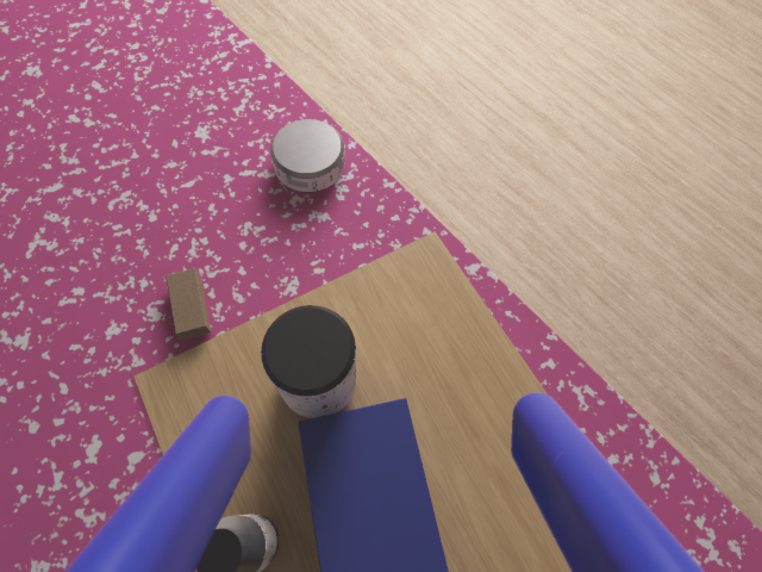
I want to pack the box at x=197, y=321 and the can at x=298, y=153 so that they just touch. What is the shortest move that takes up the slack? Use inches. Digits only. 5.6
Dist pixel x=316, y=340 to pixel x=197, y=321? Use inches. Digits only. 6.4
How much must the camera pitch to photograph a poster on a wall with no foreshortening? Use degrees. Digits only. 65
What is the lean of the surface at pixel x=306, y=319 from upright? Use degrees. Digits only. 90
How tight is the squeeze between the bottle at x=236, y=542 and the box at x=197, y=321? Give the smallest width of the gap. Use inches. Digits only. 7.0
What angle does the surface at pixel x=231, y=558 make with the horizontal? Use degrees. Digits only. 0
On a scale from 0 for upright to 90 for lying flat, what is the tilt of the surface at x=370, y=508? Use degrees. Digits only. 90
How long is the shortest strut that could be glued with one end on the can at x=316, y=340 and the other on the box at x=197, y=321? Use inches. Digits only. 3.3
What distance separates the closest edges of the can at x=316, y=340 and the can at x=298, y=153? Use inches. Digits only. 7.3
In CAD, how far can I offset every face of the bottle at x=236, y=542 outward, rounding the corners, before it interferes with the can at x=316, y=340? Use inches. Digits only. 3.5
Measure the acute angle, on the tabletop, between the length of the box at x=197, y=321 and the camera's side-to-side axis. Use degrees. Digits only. 72
